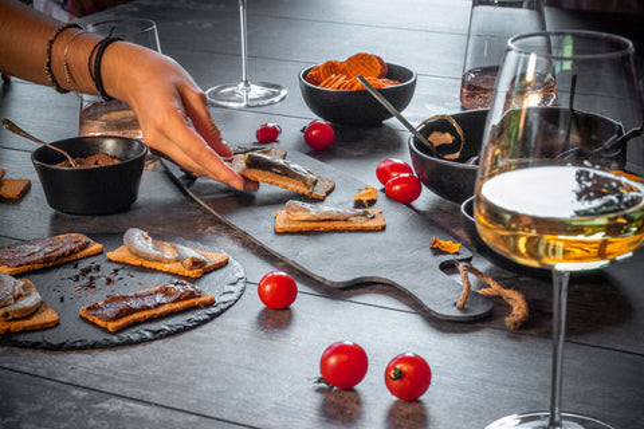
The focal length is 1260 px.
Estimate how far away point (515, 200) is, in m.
0.710
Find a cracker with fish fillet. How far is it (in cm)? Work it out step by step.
Location: (145, 304)
Opposite edges: (82, 317), (212, 295)
Apparent size = √((212 − 82)² + (317 − 295)²) = 132 px
Actual size ≈ 9.3 cm
Distance from the camera = focal length × actual size / apparent size = 1260 × 9.3 / 132 = 88.8 cm
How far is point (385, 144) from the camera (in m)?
1.209
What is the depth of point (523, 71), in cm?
70.0
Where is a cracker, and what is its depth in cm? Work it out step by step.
Location: (146, 313)
Opposite edges: (83, 318), (213, 299)
Apparent size = √((213 − 83)² + (318 − 299)²) = 131 px
Actual size ≈ 9.2 cm
Distance from the camera = focal length × actual size / apparent size = 1260 × 9.2 / 131 = 88.5 cm
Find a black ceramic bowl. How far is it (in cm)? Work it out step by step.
Location: (358, 99)
Opposite edges: (306, 103), (412, 93)
Apparent size = √((412 − 306)² + (103 − 93)²) = 106 px
Actual size ≈ 10.3 cm
Distance from the camera = focal length × actual size / apparent size = 1260 × 10.3 / 106 = 122.4 cm
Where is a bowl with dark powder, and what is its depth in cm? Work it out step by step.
Location: (91, 173)
Opposite edges: (39, 178), (142, 169)
Apparent size = √((142 − 39)² + (178 − 169)²) = 103 px
Actual size ≈ 8.5 cm
Distance from the camera = focal length × actual size / apparent size = 1260 × 8.5 / 103 = 104.0 cm
